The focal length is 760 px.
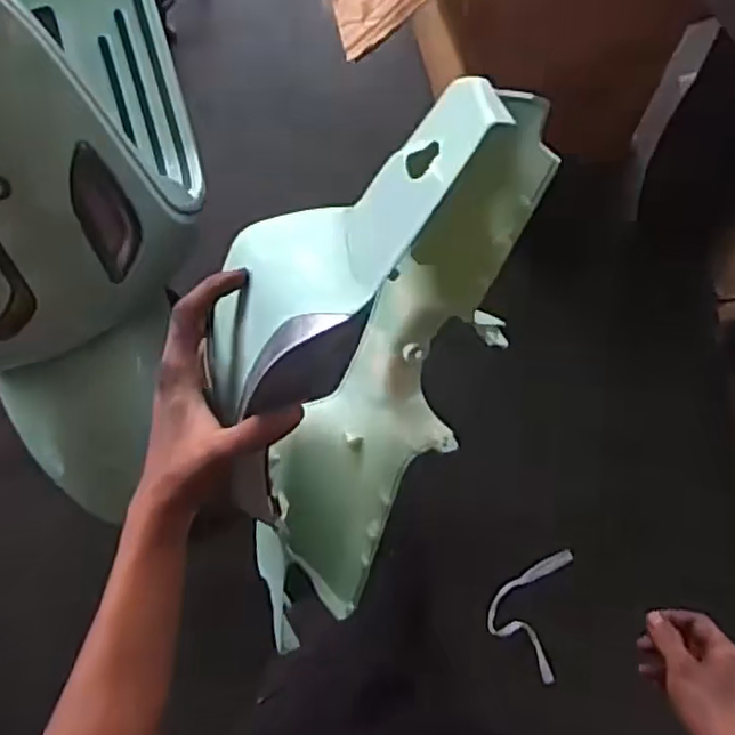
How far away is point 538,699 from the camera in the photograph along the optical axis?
4.424ft

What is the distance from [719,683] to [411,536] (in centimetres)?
69.2

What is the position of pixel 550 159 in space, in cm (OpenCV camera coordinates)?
(10.4, -11.8, 43.3)

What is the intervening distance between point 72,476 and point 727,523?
118.8 centimetres

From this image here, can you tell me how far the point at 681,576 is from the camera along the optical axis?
1.50m

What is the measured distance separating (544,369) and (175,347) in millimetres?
1196

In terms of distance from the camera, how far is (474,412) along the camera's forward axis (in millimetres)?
1318

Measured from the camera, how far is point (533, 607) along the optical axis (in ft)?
4.58

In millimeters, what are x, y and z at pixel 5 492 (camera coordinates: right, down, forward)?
(-653, 225, 1376)

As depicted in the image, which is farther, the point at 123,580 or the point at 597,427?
the point at 597,427

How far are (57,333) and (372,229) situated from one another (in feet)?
2.26

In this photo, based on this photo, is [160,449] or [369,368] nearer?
[160,449]

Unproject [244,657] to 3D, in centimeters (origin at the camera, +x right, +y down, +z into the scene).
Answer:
(-14.1, 33.4, 87.9)

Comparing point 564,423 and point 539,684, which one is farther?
point 564,423

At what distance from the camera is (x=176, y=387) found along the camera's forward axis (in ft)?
1.56

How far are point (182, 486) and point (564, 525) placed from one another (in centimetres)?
125.6

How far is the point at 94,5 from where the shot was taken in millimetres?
1184

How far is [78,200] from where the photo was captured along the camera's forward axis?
0.80 meters

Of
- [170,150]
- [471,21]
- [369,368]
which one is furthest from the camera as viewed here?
[170,150]

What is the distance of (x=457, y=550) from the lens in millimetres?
1326

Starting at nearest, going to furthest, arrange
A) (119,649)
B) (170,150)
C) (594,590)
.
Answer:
(119,649) → (170,150) → (594,590)

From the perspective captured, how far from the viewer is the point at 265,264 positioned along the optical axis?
1.612ft

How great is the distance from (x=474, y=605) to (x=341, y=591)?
0.77m
